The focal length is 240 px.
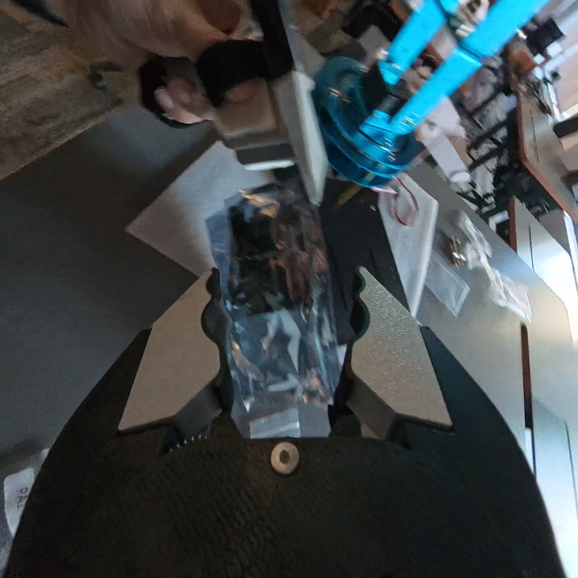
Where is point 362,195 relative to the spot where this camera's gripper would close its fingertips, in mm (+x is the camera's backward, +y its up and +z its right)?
(-141, 100, 91)

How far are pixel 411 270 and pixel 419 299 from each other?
37 mm

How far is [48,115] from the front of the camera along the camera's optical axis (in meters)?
1.15

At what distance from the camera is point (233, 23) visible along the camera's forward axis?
5.84 inches

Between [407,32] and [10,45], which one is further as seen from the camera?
[10,45]

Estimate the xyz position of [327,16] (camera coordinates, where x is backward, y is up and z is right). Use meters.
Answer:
(-2.588, 2.909, 0.416)

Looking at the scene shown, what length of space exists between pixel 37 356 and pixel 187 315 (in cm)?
11.4

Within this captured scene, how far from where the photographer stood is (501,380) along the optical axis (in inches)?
13.00

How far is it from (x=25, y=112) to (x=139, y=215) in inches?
63.62

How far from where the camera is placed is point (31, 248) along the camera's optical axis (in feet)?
0.49

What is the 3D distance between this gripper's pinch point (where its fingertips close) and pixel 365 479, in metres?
0.12

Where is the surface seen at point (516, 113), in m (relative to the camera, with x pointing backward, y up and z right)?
(-2.309, 1.676, 2.163)

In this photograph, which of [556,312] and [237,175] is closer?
[237,175]

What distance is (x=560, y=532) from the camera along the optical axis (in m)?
0.29

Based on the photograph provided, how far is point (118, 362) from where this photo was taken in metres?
0.08

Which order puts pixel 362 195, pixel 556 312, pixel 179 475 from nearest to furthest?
pixel 179 475 < pixel 362 195 < pixel 556 312

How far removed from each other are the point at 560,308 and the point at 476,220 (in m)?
0.28

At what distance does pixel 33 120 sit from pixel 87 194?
1564 mm

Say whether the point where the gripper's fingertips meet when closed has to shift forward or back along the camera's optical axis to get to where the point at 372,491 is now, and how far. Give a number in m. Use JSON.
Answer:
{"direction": "back", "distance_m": 0.108}

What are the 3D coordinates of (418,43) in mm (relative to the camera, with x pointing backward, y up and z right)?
(-198, 201, 106)

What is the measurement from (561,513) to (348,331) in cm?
38.5

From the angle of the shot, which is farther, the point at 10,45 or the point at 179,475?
the point at 10,45

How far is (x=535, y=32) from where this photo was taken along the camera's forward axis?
369.8cm

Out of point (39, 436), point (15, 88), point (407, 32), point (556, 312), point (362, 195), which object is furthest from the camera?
point (15, 88)

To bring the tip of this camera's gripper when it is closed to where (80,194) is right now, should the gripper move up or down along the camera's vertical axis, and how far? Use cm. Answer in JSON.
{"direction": "up", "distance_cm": 5.2}

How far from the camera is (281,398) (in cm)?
14.7

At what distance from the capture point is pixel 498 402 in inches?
12.34
